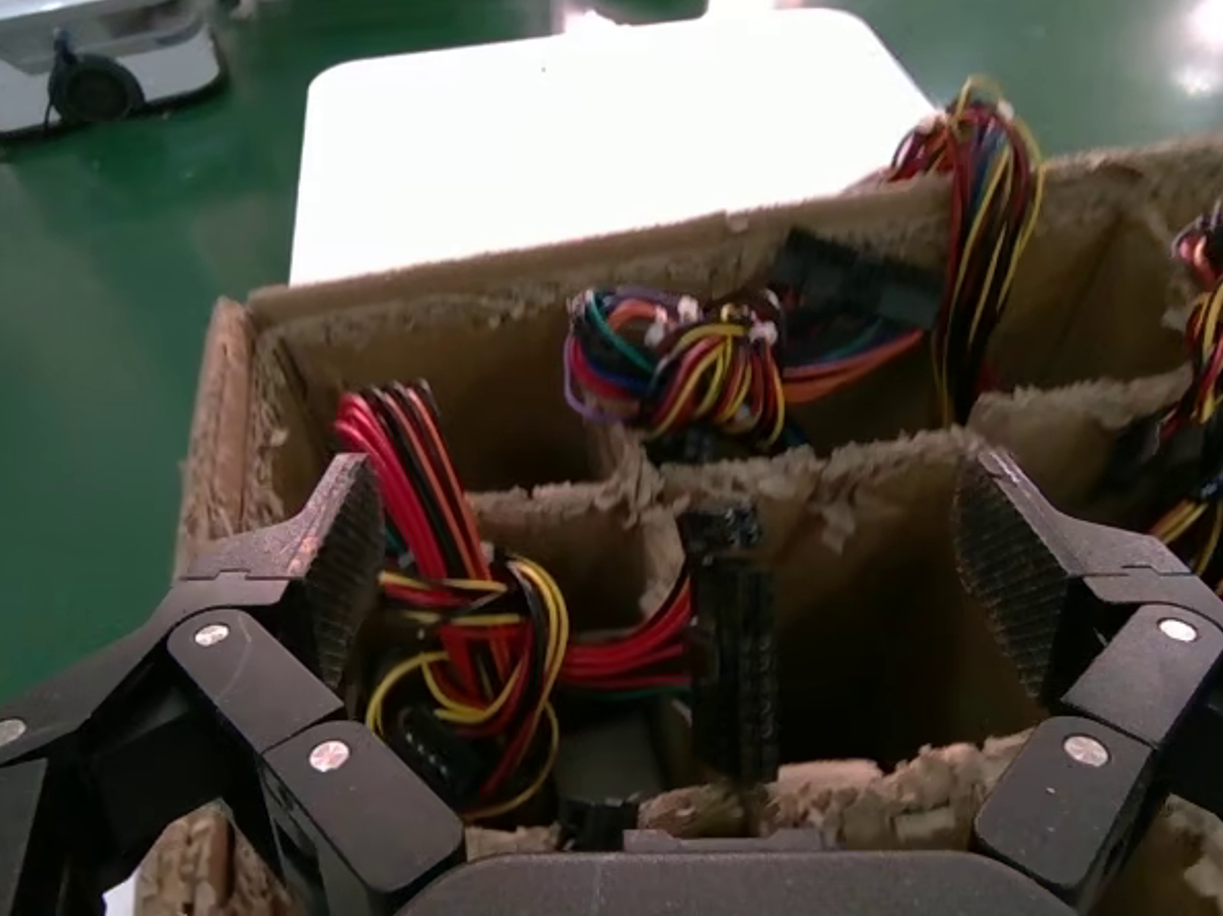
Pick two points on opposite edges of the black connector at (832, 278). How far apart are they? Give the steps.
Real size ≈ 4.9 cm
Edges: (775, 260), (938, 312)
Apparent size = √((938 - 775)² + (312 - 260)²) = 171 px
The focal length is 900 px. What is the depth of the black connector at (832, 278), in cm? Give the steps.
Distance from the camera = focal length × real size / apparent size = 900 × 4.9 / 171 = 25.8 cm
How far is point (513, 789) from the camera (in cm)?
22.8
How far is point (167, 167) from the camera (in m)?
2.025
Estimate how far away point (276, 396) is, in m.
0.249
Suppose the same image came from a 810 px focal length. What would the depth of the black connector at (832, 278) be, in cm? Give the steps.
Distance from the camera = focal length × real size / apparent size = 810 × 4.9 / 171 = 23.2 cm
